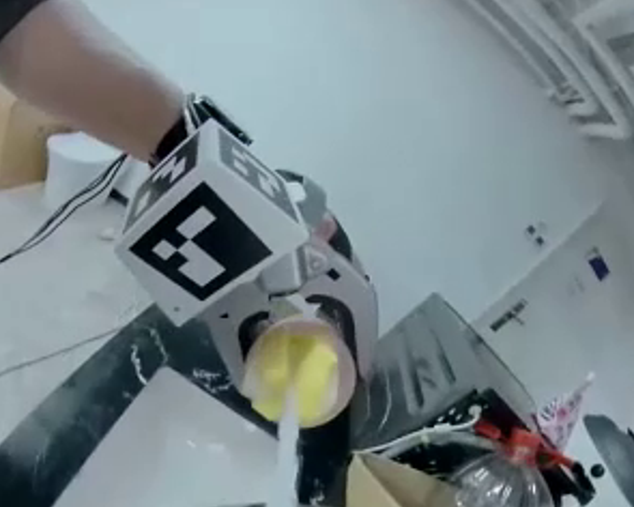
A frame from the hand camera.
The surface at column 203, row 220 is at a depth of 0.14m.
The surface at column 497, row 179 is at a depth of 2.07m.
The surface at column 486, row 469 is at a depth of 0.51m.
The surface at column 205, row 224 is at a depth of 0.14m.
The surface at column 235, row 54 is at a depth of 2.05m.
